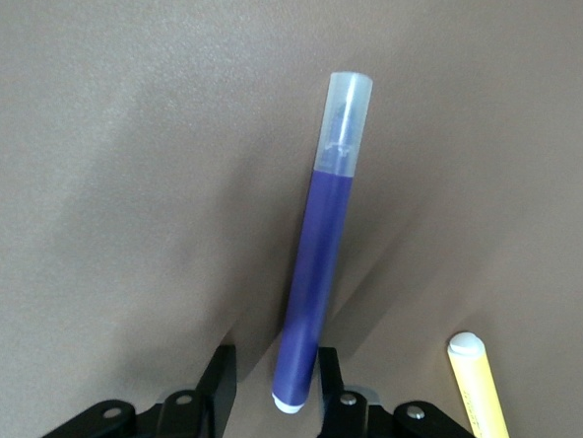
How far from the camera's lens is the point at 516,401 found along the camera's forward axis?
18.3 cm

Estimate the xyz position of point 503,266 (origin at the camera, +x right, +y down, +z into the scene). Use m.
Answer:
(0.095, 0.021, 0.167)

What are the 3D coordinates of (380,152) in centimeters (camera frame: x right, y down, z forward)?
(3.5, -2.6, 14.9)

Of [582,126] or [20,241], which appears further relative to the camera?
[582,126]

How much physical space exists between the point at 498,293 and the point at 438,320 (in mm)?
31

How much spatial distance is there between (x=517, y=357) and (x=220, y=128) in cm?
17.1

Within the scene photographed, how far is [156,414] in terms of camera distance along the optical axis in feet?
0.38

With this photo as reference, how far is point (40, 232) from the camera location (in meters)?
0.13

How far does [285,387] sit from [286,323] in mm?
26

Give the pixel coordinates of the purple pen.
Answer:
(317, 270)

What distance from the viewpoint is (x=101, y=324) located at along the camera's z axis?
0.14 meters

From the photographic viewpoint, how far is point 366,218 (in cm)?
15.3

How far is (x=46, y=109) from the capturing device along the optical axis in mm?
128

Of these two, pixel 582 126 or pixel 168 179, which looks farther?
pixel 582 126

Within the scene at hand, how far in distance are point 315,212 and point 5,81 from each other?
0.11 meters

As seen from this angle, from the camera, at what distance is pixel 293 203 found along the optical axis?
0.15 meters

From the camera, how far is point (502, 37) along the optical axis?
148 mm
